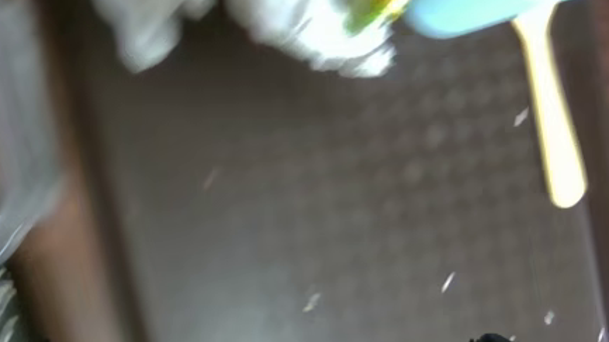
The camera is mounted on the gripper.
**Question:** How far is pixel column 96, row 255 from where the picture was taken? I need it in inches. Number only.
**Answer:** 8.7

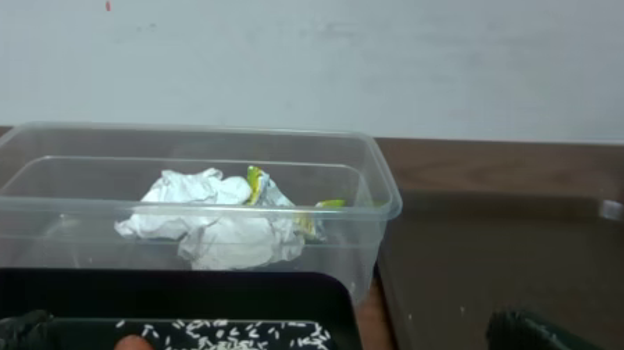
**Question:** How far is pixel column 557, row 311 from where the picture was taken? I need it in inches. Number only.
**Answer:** 14.7

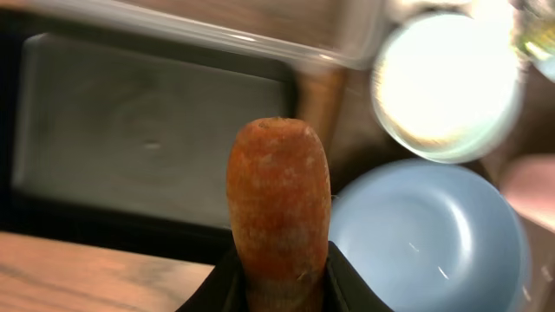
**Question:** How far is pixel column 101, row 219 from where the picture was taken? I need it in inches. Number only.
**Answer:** 10.9

